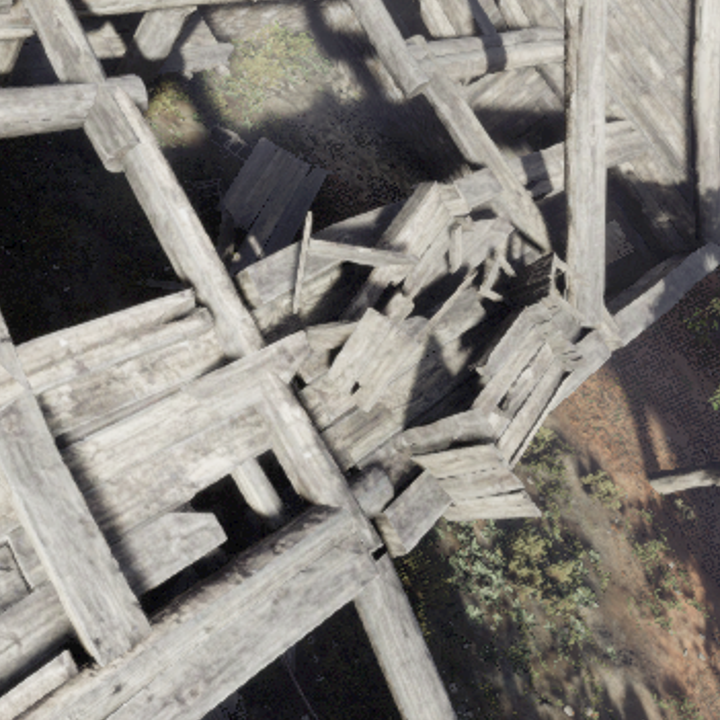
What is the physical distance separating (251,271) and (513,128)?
9224 mm

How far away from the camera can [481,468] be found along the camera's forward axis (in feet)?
20.1

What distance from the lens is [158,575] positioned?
494cm

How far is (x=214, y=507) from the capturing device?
830 cm

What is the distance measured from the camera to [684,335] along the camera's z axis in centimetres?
1695

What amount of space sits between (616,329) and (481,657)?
15.1 ft

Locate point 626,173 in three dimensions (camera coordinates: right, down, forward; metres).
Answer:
(4.70, -3.43, 12.08)

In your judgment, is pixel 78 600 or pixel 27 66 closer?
pixel 78 600

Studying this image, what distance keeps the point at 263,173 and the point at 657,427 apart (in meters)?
9.16

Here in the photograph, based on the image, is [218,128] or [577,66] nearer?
[577,66]

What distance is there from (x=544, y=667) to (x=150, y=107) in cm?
1087

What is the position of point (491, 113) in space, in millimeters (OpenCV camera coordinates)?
(2697, -5190, 13499)

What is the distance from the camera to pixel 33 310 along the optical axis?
8626 millimetres

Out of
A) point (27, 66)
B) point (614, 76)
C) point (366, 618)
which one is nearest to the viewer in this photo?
point (366, 618)

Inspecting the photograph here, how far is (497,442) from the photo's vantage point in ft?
22.9

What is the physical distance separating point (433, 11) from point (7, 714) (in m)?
10.6

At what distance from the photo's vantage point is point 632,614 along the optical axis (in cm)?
1108

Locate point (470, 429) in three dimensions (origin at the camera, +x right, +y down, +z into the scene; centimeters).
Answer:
(92, 55, 608)

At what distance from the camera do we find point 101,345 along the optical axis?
198 inches

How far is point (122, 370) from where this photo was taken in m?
5.18

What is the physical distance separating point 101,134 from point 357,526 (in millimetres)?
4138

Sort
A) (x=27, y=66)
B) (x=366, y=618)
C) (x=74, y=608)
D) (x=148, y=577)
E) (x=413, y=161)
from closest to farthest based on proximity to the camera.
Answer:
1. (x=74, y=608)
2. (x=148, y=577)
3. (x=366, y=618)
4. (x=27, y=66)
5. (x=413, y=161)

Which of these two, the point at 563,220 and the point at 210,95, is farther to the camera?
the point at 563,220
